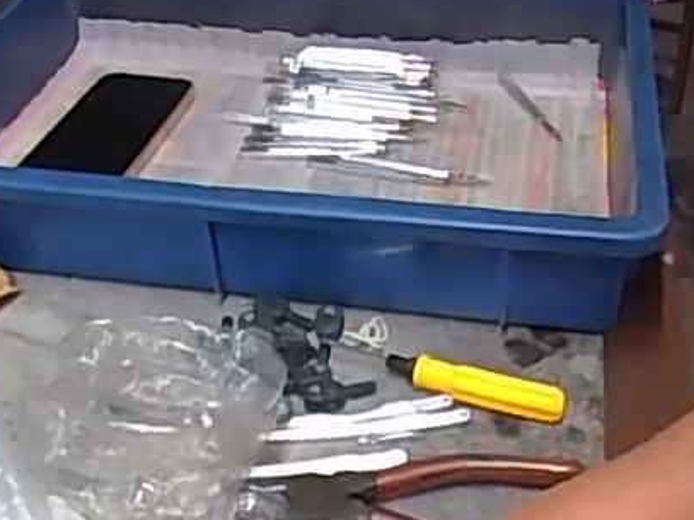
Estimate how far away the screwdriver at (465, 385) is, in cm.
47.1
